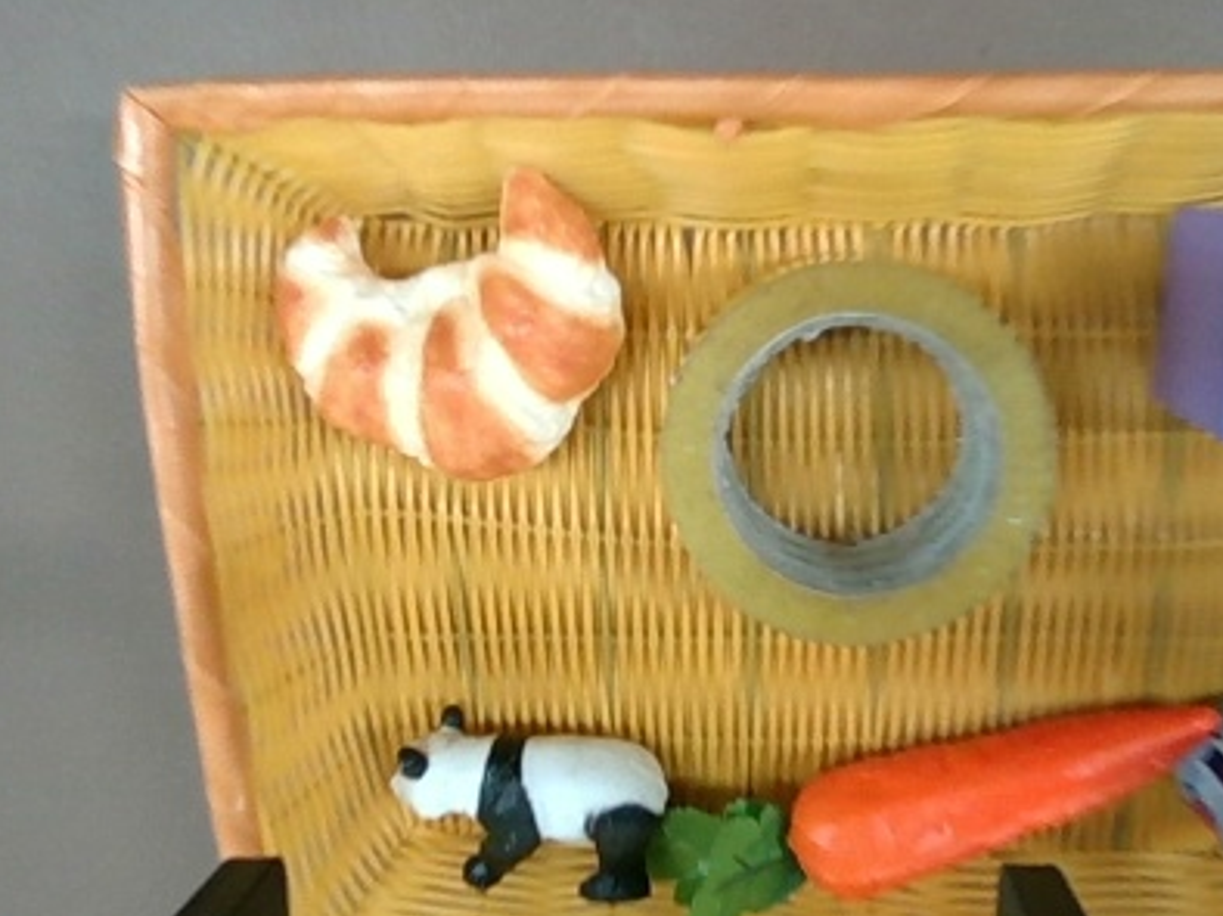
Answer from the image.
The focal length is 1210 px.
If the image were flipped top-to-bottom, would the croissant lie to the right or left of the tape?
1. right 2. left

2. left

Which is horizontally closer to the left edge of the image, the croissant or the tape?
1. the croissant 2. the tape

1. the croissant

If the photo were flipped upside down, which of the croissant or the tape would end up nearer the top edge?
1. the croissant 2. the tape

2. the tape

